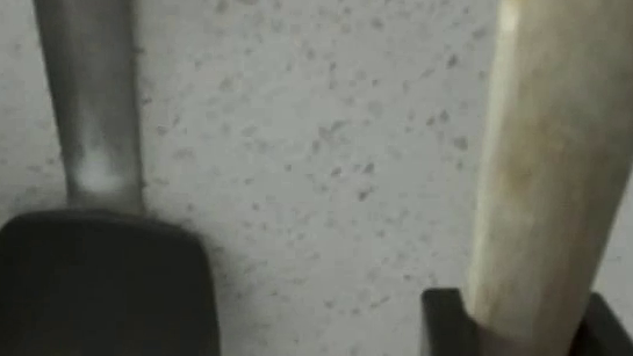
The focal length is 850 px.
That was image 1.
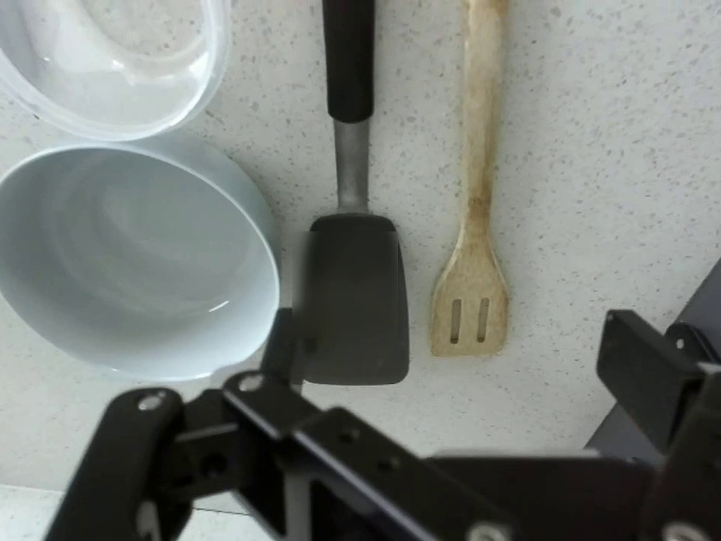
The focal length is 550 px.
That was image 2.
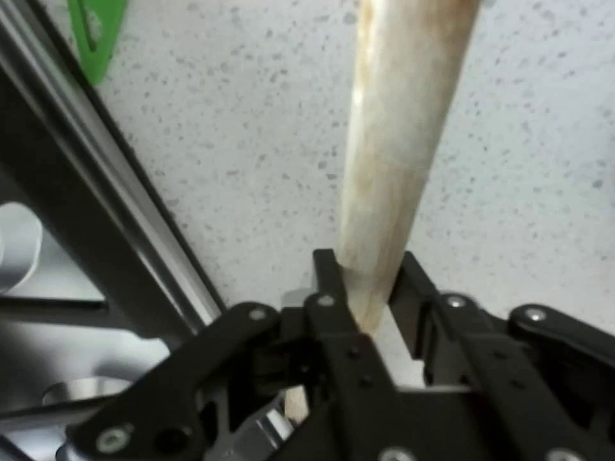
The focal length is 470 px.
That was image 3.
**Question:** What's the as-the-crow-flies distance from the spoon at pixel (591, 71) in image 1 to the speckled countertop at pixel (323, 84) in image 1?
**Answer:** Close to 0.112 metres.

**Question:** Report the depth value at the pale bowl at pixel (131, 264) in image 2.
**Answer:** The camera is 0.398 metres from the pale bowl at pixel (131, 264) in image 2.

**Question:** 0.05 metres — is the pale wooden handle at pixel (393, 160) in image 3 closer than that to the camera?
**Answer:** no

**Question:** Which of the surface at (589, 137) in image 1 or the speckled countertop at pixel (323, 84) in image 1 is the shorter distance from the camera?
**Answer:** It's the surface at (589, 137) in image 1.

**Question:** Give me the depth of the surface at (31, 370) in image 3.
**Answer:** About 0.285 metres.

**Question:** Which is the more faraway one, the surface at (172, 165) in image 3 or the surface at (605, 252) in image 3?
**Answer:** The surface at (605, 252) in image 3, I'd say.

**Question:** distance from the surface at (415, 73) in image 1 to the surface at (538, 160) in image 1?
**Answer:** approx 0.094 metres

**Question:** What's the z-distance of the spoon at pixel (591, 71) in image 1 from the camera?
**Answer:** Around 0.107 metres.

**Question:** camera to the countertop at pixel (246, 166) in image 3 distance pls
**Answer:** Somewhere near 0.191 metres.

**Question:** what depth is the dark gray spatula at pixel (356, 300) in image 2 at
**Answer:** About 0.381 metres.

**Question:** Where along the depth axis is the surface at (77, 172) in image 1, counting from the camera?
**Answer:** The depth is 0.232 metres.

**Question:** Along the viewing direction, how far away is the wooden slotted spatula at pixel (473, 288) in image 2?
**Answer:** Looks like 0.406 metres.

